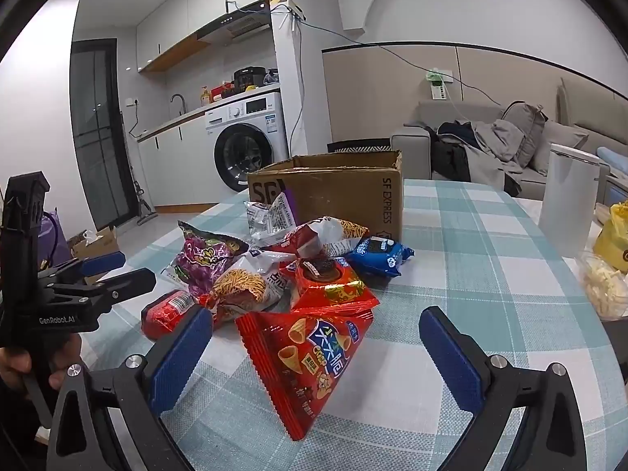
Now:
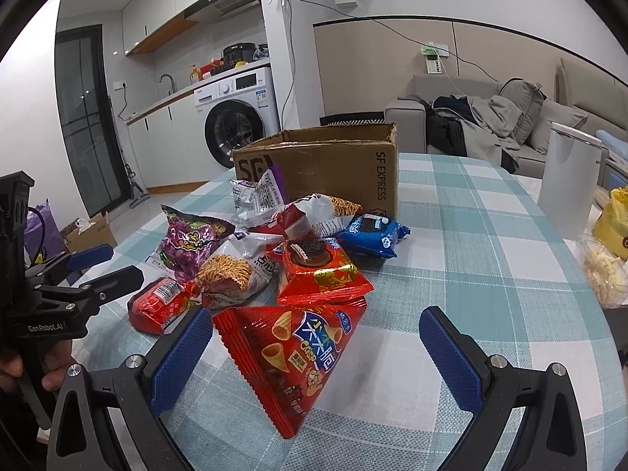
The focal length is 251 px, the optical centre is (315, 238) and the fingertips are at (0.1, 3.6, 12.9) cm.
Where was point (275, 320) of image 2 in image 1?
[291, 325]
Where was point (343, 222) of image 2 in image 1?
[351, 243]
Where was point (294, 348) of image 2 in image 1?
[307, 351]
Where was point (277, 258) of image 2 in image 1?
[289, 275]
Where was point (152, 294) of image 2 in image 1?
[167, 304]
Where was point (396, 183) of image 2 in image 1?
[401, 208]
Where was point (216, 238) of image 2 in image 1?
[230, 255]
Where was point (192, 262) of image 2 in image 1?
[206, 277]
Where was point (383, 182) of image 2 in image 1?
[389, 206]
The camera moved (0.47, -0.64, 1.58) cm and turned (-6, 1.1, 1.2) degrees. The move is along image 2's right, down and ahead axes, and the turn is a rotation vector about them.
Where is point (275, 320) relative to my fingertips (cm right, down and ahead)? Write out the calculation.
Same point in image 1: (291, 325)
Lens distortion: small
Corrected for the turn = (291, 325) rotated by (6, -1.1, -1.2) degrees = (288, 297)
Disparity in y = 297 - 320 = -23 px
Pixels from centre = 297 - 238 = 59 px
Depth = (focal length * move down - pixels from centre * move ahead) / disparity = (251 * (-0.64) - 59 * 1.58) / (-23) = (-160.64 - 93.22) / (-23) = -253.86 / (-23) = 11.0 cm
Right of the camera ≈ -1.9 cm
Down from the camera ≈ 3.8 cm
From the fingertips = (right, down, depth) - fingertips = (-1.9, 3.8, 11.0) - (0.1, 3.6, 12.9) = (-2.0, 0.2, -1.9) cm
Is that point where the fingertips would close? yes
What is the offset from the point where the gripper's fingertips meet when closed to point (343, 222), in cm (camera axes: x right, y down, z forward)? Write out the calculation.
Same point in image 1: (351, 243)
Lens distortion: small
Corrected for the turn = (351, 243) rotated by (6, -1.1, -1.2) degrees = (346, 216)
Disparity in y = 216 - 222 = -6 px, too small to triangulate
Depth by eye ≈ 24.2 cm
Right of the camera = (x - centre x) * depth / focal length = (343 - 315) * 24.2 / 251 = 2.7 cm
Down from the camera = (y - centre y) * depth / focal length = (222 - 238) * 24.2 / 251 = -1.5 cm
From the fingertips = (right, down, depth) - fingertips = (2.7, -1.5, 24.2) - (0.1, 3.6, 12.9) = (2.6, -5.1, 11.3) cm
Is that point where the fingertips would close? no
